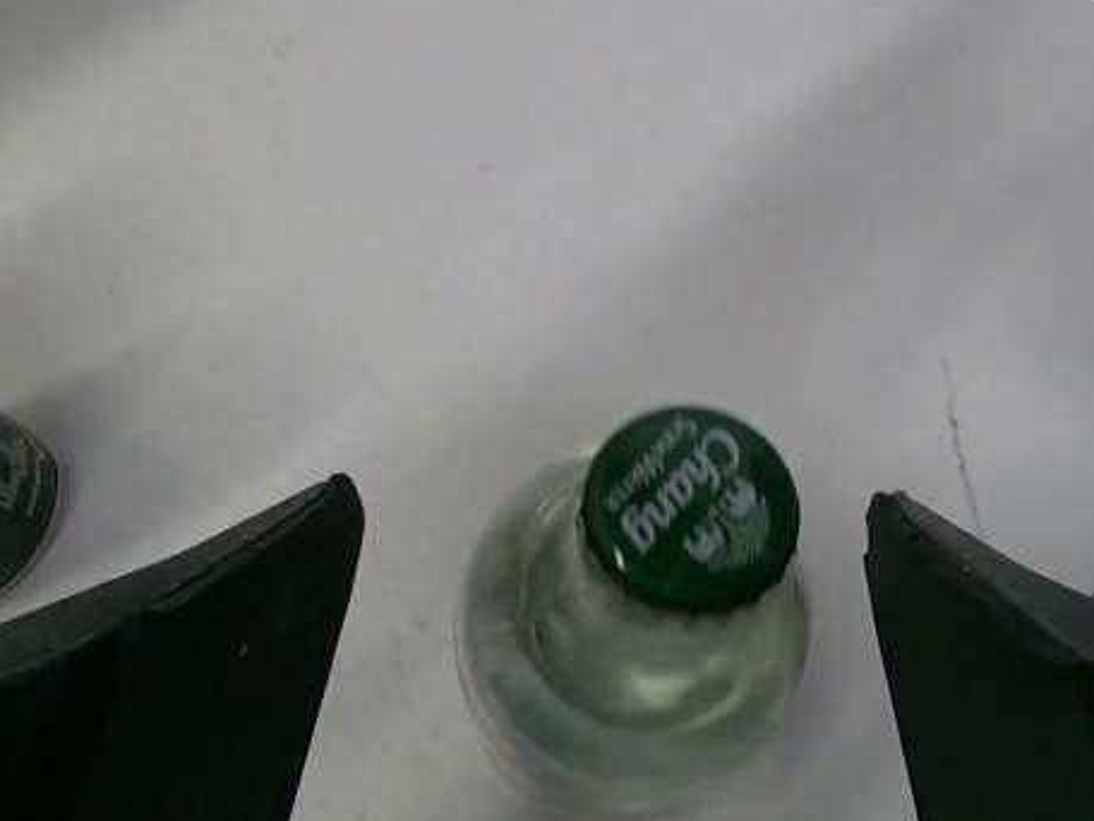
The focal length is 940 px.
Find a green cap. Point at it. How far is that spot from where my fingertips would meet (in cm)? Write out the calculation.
Where the fingertips would meet: pixel (609, 509), depth: about 14.9 cm
Green cap: pixel (692, 512), depth: about 11.2 cm
Forward = object depth - fingertip depth = 11.2 - 14.9 = -3.7 cm
Right of the fingertips: about 1.1 cm
Down from the fingertips: about -0.4 cm
Total distance = sqrt(forward^2 + right^2 + down^2) = sqrt((-3.7)^2 + 1.1^2 + (-0.4)^2) = 3.9 cm
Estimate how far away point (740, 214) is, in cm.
34.1
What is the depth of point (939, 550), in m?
0.114
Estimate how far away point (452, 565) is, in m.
0.273
